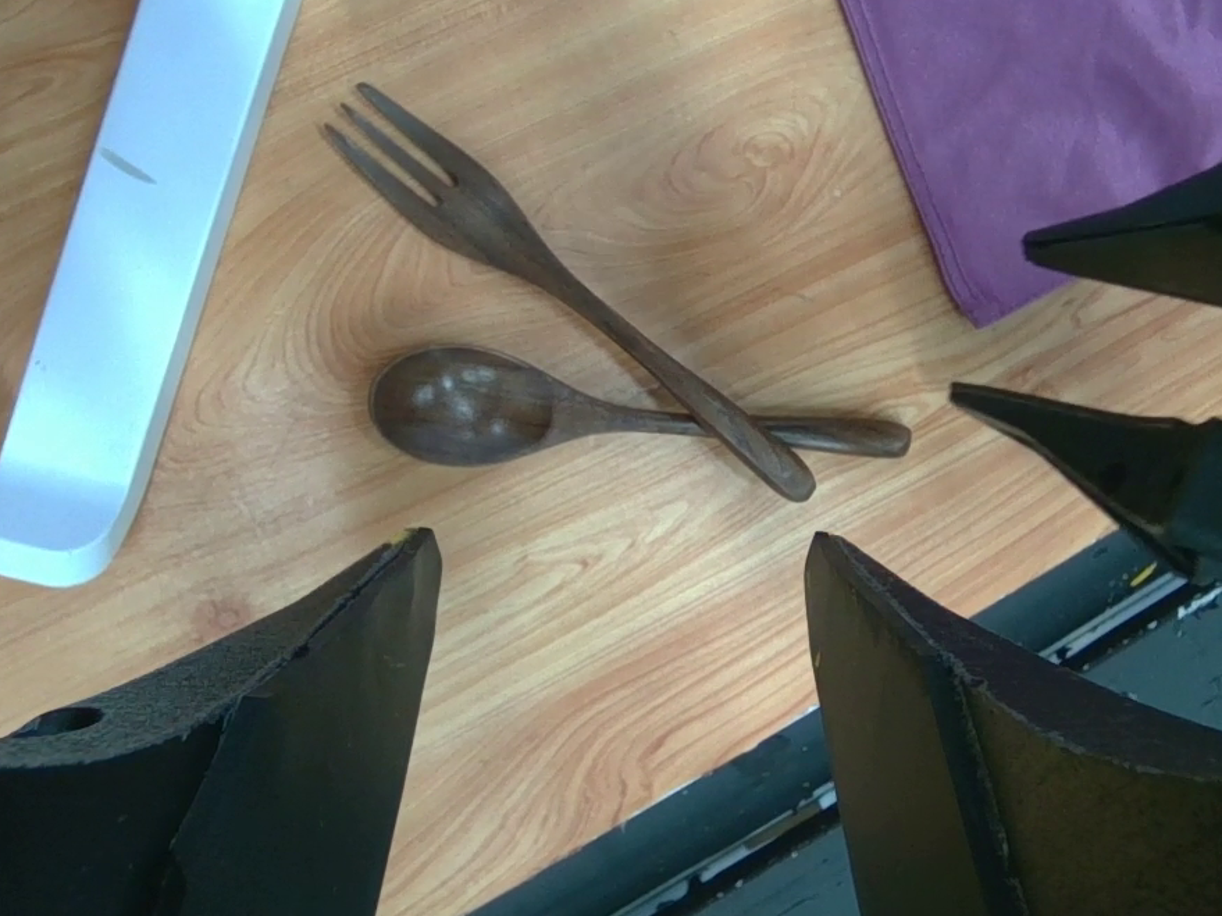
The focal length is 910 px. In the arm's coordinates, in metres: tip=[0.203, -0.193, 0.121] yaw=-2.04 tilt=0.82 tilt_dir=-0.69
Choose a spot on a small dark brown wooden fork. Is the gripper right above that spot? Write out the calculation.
Small dark brown wooden fork: at (570, 299)
Spot straight below the gripper: (534, 472)
Gap right in the picture ≈ 0.009 m
Gap up in the picture ≈ 0.048 m
Picture right, in the arm's axes = (cos(yaw), sin(yaw)) = (cos(-2.04), sin(-2.04)) = (-0.452, -0.892)
Picture up, in the arm's axes = (-sin(yaw), cos(yaw)) = (0.892, -0.452)
Move = gap right × picture right + gap up × picture up = 0.009 × (-0.452, -0.892) + 0.048 × (0.892, -0.452) = (0.039, -0.030) m
Target = tip + move = (0.203, -0.193) + (0.039, -0.030) = (0.242, -0.223) m
Length of the move = √(0.039² + (-0.030)²) = 0.049 m
Lined up (within 0.02 m)? 0.049 ≥ 0.02, so no
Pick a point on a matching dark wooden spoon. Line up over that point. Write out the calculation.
Matching dark wooden spoon: at (601, 420)
Spot straight below the gripper: (534, 472)
Gap right in the picture ≈ 0.018 m
Gap up in the picture ≈ 0.015 m
Picture right, in the arm's axes = (cos(yaw), sin(yaw)) = (cos(-2.04), sin(-2.04)) = (-0.452, -0.892)
Picture up, in the arm's axes = (-sin(yaw), cos(yaw)) = (0.892, -0.452)
Move = gap right × picture right + gap up × picture up = 0.018 × (-0.452, -0.892) + 0.015 × (0.892, -0.452) = (0.005, -0.023) m
Target = tip + move = (0.203, -0.193) + (0.005, -0.023) = (0.208, -0.216) m
Length of the move = √(0.005² + (-0.023)²) = 0.024 m
Already lined up (within 0.02 m)? 0.024 ≥ 0.02, so no
